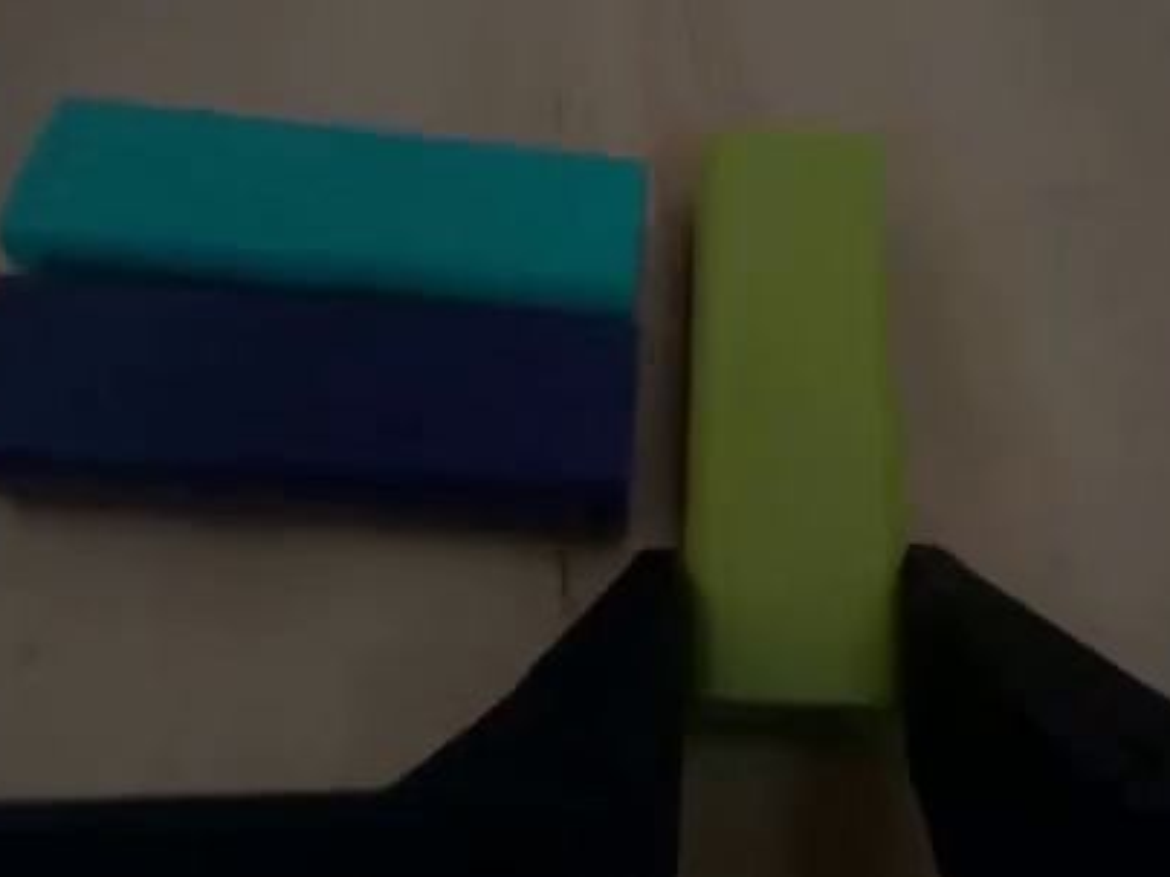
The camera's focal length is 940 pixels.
Q: depth from camera for the lime block
A rough figure will do.
A: 4 in.
Q: Does the lime block stretch wider than 2 in? Yes or no?
A: no
